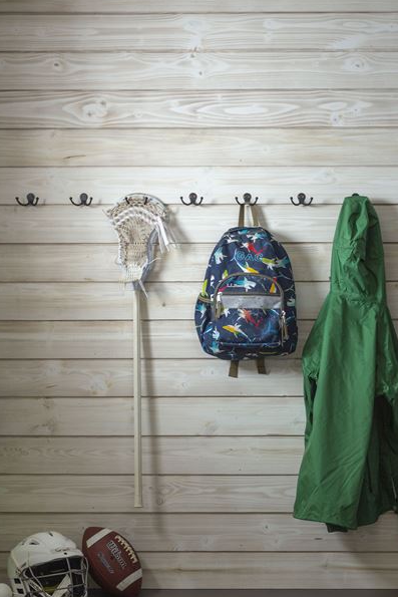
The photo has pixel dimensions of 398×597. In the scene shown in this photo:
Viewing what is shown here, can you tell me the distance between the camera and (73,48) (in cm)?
273

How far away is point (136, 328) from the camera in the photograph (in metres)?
2.60

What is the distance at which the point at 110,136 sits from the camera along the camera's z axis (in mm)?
2702

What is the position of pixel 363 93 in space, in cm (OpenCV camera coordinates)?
(57, -71, 266)

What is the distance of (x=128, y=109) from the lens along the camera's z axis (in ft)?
8.87

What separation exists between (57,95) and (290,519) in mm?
1671

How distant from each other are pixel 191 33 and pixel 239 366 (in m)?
1.17

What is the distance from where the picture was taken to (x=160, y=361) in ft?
8.67

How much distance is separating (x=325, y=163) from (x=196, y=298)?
644mm

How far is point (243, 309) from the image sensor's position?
95.8 inches

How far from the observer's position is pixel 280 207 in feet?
8.69

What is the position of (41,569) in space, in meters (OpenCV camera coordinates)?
(-0.49, 0.85, 2.36)

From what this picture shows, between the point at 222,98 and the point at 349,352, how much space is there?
3.23ft

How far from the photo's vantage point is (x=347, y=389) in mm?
2409

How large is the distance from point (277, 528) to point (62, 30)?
1875 mm

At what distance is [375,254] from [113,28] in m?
1.20

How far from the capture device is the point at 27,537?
2.55 m

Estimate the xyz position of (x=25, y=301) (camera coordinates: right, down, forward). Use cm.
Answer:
(-60, 1, 269)
